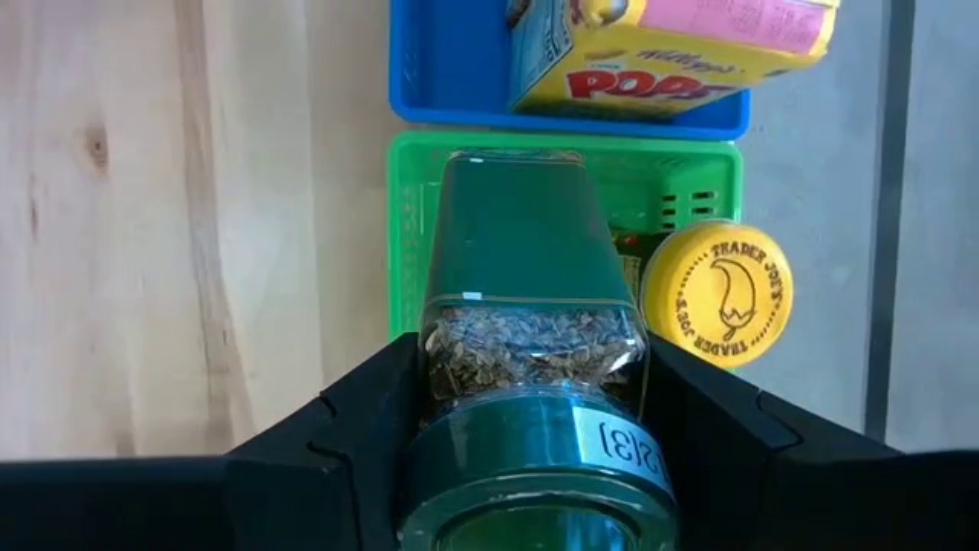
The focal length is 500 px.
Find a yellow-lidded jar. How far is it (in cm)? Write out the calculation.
Pixel: (718, 296)
Endpoints: (652, 255), (787, 323)
Span in the image = √((787 - 652)² + (323 - 255)²) = 151 px
True span ≈ 5.1 cm
Distance from the camera = focal length × true span / span in the image = 500 × 5.1 / 151 = 16.9 cm
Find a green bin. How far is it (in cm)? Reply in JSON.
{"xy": [401, 216], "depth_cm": 19.4}
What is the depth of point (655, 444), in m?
0.077
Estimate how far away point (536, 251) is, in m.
0.101
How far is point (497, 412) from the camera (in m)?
0.071
